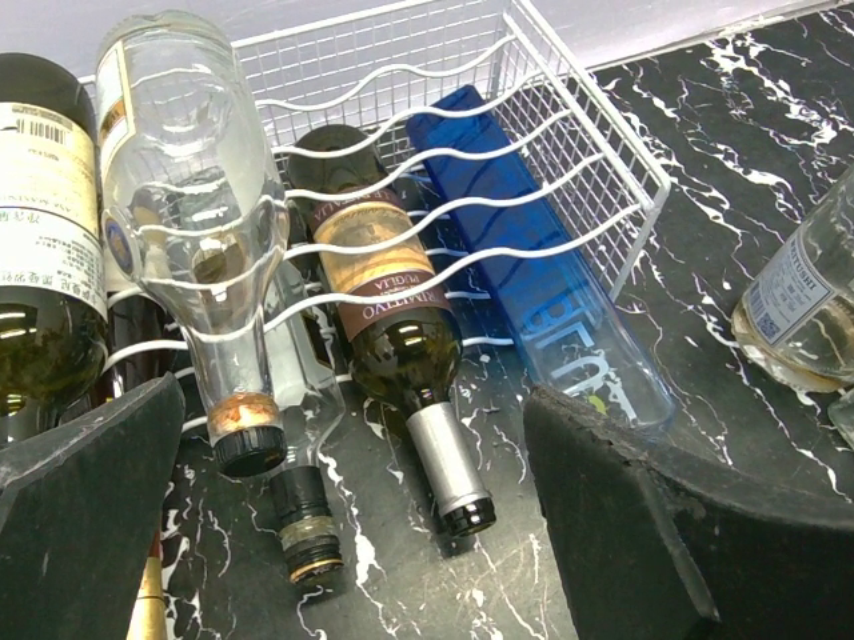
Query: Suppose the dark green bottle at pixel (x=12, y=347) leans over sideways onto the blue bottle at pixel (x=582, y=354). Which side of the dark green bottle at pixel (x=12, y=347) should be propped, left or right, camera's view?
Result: Right
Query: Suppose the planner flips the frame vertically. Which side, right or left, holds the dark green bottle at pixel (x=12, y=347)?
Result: Left
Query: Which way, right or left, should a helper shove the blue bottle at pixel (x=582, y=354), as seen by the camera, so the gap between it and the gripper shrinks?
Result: Left
